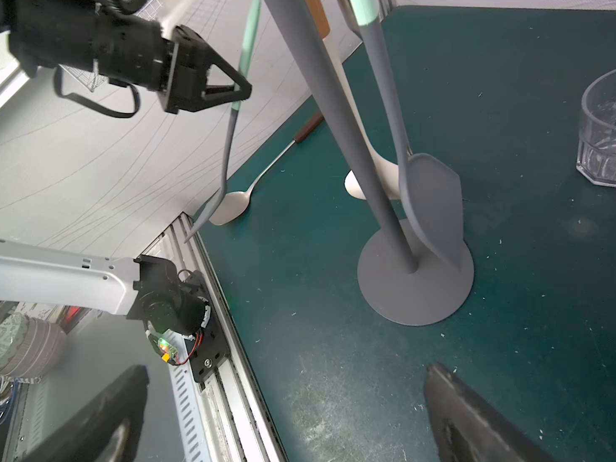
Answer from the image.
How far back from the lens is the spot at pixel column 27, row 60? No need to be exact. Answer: 212 millimeters
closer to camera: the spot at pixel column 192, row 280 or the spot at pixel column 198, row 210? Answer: the spot at pixel column 192, row 280
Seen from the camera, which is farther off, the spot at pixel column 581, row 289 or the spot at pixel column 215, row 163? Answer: the spot at pixel column 215, row 163
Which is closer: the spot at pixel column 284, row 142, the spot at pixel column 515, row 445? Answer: the spot at pixel column 515, row 445
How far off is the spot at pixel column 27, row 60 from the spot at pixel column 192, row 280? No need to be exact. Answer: 414 millimeters
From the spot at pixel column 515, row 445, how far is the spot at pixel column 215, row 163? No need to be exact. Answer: 710 millimeters
